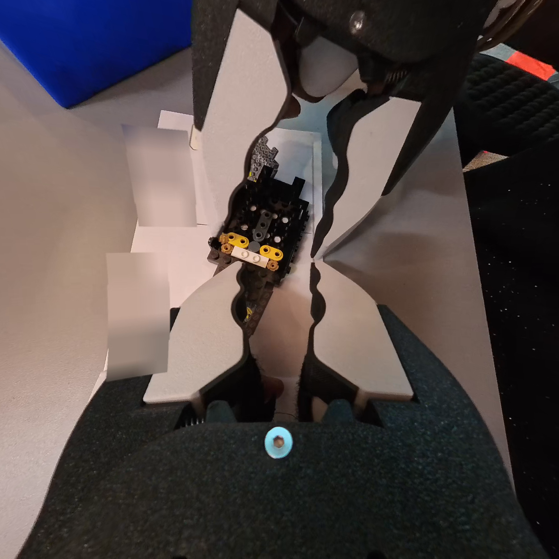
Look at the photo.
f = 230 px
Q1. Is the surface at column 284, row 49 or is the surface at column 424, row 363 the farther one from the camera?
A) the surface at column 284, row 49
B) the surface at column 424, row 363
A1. A

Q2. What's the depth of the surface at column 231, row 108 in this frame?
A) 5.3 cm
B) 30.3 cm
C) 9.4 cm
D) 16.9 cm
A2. C

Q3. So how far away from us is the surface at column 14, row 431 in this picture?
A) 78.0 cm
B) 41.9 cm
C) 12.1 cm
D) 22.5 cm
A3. C

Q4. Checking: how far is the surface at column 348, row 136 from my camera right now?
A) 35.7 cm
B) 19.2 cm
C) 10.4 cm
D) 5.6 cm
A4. C

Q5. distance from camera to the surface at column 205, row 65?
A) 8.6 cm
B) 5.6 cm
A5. A

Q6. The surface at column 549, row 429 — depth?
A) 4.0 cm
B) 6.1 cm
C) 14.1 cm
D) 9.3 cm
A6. C

